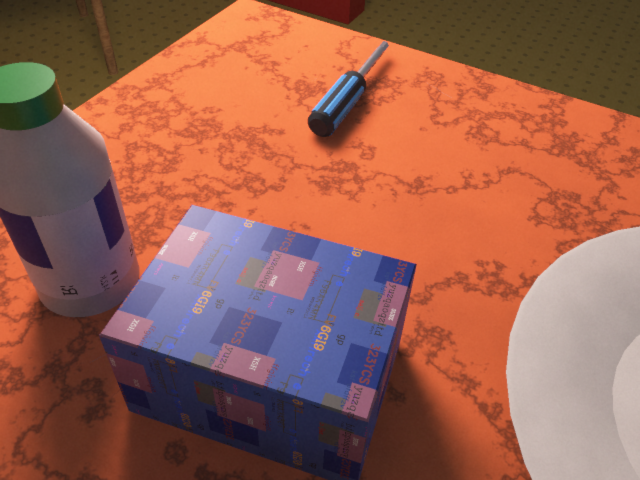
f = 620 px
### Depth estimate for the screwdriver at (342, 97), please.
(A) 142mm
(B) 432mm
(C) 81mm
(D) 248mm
(B) 432mm

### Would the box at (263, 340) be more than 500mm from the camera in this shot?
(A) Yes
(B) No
(B) No

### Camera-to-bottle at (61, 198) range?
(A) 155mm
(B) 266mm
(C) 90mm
(B) 266mm

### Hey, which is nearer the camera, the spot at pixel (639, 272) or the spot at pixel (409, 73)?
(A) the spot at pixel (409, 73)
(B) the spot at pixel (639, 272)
(B) the spot at pixel (639, 272)

